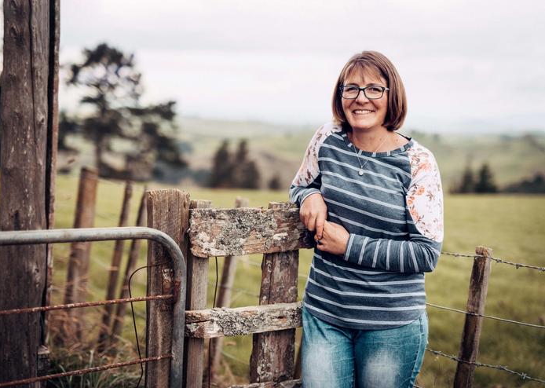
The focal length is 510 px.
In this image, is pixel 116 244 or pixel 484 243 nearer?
pixel 116 244

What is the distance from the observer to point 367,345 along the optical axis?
109 inches

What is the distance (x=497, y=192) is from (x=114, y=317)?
46.3m

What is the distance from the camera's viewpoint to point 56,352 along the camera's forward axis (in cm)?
442

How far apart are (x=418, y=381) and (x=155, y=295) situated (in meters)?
2.87

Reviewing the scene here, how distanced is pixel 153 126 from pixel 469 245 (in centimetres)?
2681

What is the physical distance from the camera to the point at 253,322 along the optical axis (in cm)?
308

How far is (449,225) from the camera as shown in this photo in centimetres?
1939

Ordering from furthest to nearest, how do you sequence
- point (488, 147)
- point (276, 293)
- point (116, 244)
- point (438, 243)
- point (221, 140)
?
point (488, 147) → point (221, 140) → point (116, 244) → point (276, 293) → point (438, 243)

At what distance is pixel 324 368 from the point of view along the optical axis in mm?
2827

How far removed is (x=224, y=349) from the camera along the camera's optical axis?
595 cm

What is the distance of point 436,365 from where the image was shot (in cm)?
583

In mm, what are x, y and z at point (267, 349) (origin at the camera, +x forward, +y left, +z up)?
(3217, 32, -984)

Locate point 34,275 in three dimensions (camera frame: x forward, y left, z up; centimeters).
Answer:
(346, 162, -55)

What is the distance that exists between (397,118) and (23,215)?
8.04 feet

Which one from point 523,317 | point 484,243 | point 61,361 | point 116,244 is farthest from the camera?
point 484,243

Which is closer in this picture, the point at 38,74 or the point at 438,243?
the point at 438,243

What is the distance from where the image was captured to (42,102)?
3337 mm

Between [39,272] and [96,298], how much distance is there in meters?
4.05

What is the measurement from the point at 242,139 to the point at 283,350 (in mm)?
45818

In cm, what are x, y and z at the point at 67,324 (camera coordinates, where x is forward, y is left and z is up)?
(497, 200, -128)

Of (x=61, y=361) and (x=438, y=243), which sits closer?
(x=438, y=243)

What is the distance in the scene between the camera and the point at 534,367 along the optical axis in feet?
18.9
